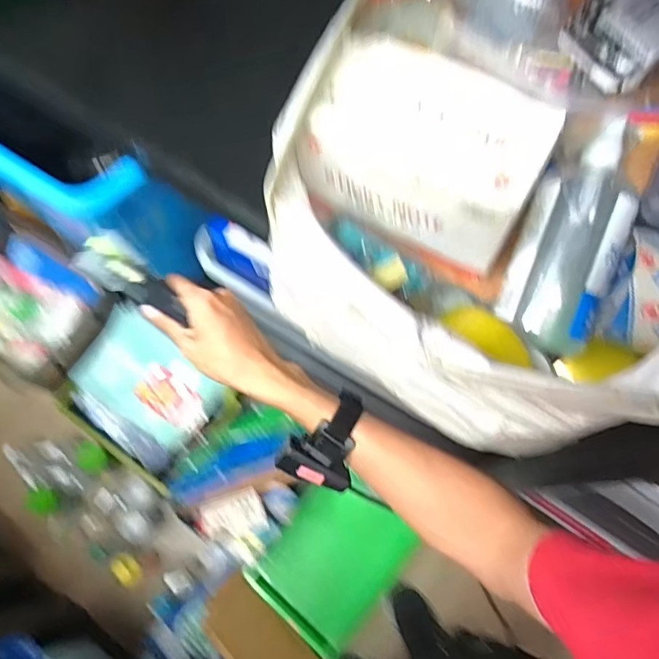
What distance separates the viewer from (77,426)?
1.285 metres

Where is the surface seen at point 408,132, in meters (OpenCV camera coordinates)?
(0.054, -0.134, 0.341)

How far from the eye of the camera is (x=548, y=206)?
358 millimetres

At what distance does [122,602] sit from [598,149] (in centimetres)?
134.8

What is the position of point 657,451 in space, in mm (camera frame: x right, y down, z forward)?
(291, 108, 443)

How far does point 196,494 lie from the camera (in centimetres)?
113.0

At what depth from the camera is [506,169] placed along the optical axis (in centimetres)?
32.1

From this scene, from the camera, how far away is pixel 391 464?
1.342 ft

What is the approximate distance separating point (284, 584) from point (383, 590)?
0.811ft

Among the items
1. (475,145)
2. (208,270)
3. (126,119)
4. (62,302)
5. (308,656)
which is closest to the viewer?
(475,145)

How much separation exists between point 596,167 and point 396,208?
5.78 inches

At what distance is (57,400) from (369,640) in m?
0.973

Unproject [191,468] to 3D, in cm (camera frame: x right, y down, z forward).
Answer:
(-31.9, 32.3, 115.9)

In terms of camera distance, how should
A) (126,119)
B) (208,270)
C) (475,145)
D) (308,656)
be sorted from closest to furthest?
(475,145)
(126,119)
(208,270)
(308,656)

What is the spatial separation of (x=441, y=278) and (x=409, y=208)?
74 mm

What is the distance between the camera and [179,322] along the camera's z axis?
0.443 metres

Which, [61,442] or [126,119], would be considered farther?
[61,442]

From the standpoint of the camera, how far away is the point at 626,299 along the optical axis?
343 millimetres

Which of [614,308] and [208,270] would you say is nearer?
[614,308]

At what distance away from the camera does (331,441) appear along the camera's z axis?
16.34 inches

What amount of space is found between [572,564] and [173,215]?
689 mm

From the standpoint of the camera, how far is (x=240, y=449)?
3.851ft

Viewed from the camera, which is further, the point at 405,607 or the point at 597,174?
the point at 405,607
